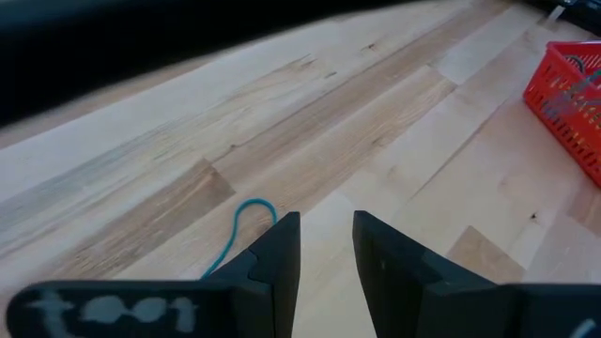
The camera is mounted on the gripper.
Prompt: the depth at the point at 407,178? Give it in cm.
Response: 24.6

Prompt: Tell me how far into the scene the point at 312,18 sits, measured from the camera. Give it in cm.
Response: 36.4

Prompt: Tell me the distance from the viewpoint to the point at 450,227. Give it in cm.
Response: 22.5

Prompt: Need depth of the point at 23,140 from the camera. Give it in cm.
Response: 21.8

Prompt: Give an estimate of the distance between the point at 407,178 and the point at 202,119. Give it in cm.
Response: 17.5

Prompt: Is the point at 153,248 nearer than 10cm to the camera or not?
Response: No.

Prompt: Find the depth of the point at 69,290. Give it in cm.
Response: 3.5

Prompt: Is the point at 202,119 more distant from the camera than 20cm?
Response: Yes.

